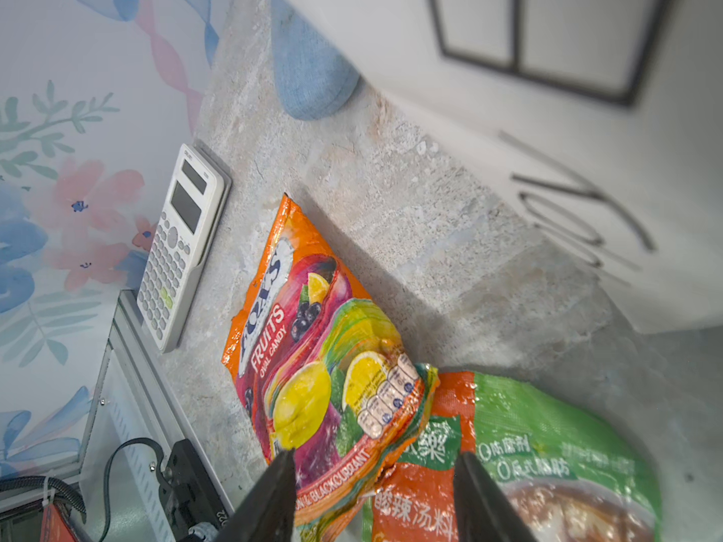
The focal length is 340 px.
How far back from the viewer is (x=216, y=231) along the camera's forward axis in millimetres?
300

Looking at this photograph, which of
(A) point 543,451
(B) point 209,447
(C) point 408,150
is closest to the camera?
(A) point 543,451

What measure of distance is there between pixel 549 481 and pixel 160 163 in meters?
0.445

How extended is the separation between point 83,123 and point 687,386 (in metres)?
0.466

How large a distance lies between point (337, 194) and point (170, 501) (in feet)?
0.933

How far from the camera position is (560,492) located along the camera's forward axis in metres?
0.124

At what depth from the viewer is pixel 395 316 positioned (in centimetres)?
18.2

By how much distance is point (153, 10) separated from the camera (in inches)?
13.02

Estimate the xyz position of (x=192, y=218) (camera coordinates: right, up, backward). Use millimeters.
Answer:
(-143, 42, -300)

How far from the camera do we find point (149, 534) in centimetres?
35.3

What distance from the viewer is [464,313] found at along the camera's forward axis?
0.516 ft

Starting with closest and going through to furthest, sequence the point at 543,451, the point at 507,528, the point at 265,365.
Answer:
1. the point at 507,528
2. the point at 543,451
3. the point at 265,365

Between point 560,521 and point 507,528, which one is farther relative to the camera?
point 560,521

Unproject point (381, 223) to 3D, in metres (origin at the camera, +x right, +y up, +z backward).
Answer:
(0.012, 0.025, -0.191)

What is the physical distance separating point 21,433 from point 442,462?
0.556 m

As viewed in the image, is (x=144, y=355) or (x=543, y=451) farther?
(x=144, y=355)

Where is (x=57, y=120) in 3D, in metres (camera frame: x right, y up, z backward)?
(-0.273, 0.127, -0.325)

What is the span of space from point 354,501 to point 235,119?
0.273m

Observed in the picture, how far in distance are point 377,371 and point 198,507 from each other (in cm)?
23.8

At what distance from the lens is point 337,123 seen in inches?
8.50

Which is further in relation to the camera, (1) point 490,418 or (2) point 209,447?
(2) point 209,447

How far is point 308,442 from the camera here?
170 mm

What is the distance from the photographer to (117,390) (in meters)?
0.421
